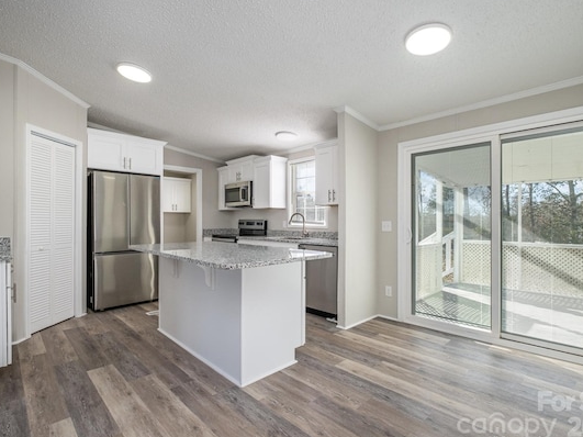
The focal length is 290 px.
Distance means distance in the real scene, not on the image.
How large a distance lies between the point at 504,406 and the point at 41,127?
171 inches

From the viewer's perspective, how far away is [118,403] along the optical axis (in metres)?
1.81

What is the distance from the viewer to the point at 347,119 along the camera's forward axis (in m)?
3.17

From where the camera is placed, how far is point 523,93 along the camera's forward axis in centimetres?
262

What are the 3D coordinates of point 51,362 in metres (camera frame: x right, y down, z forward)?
(-1.85, 1.12, 2.32)

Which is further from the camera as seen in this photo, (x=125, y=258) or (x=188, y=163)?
(x=188, y=163)

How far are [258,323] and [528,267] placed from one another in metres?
2.51

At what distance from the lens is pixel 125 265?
384cm

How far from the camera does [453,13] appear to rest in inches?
68.0

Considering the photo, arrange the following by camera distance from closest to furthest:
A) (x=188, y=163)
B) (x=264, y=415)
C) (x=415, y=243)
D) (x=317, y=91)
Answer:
(x=264, y=415) < (x=317, y=91) < (x=415, y=243) < (x=188, y=163)

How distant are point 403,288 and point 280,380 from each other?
6.31 feet

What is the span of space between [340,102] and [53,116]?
288cm

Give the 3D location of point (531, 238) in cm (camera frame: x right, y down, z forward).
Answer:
(221, 19, 263)

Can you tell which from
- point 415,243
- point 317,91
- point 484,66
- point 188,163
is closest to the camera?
point 484,66

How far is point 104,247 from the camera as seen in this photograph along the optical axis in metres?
3.69

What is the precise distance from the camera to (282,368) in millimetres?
2244

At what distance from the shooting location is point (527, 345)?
259 centimetres

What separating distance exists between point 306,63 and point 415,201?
198 centimetres

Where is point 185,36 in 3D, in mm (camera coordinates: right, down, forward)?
(-729, -1249, 2063)

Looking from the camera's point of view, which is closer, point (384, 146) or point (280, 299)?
point (280, 299)

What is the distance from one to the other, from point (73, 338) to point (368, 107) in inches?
145

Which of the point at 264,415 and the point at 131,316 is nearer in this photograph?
the point at 264,415

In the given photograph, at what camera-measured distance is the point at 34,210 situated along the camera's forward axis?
2896 millimetres
